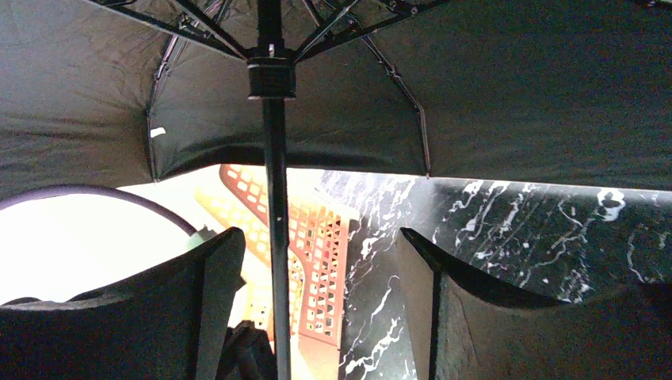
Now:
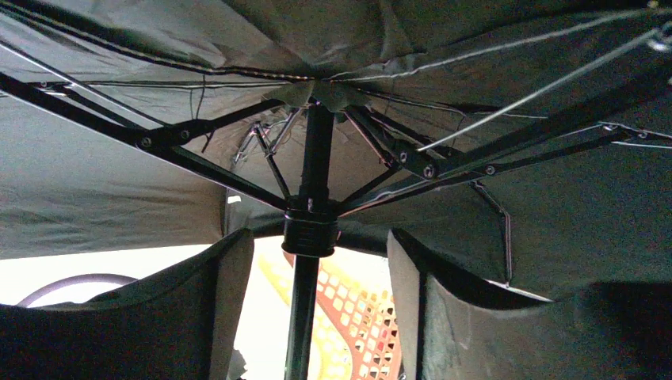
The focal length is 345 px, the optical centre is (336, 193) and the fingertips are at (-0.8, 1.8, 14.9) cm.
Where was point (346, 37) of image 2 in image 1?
out of view
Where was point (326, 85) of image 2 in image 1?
out of view
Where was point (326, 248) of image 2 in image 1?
[290, 91]
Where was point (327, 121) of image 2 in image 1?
out of view
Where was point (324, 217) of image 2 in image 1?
[285, 61]
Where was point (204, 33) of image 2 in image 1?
out of view
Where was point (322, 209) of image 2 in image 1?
[282, 55]
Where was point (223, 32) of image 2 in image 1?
out of view
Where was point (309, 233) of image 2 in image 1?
[274, 77]
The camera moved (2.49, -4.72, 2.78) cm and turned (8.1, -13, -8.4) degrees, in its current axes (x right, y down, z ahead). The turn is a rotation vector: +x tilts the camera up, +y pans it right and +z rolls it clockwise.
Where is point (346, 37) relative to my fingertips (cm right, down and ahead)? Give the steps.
Same point in image 1: out of view, so can't triangulate
Depth by eye: about 14.0 cm
Right of the camera = (x - centre x) * depth / focal length = (346 - 336) * 14.0 / 345 = 0.4 cm
Down from the camera = (y - centre y) * depth / focal length = (37 - 193) * 14.0 / 345 = -6.3 cm
From the fingertips = (right, down, depth) - fingertips = (0.4, -6.3, 14.0) - (-0.8, 1.8, 14.9) = (1.2, -8.1, -0.9) cm
Between the fingers? no
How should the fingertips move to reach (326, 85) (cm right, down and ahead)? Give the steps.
Same point in image 1: out of view, so can't triangulate
Depth by eye: about 16.9 cm
Right of the camera = (x - centre x) * depth / focal length = (326 - 336) * 16.9 / 345 = -0.5 cm
Down from the camera = (y - centre y) * depth / focal length = (85 - 193) * 16.9 / 345 = -5.3 cm
From the fingertips = (right, down, depth) - fingertips = (-0.5, -5.3, 16.9) - (-0.8, 1.8, 14.9) = (0.3, -7.1, 2.0) cm
Between the fingers? no
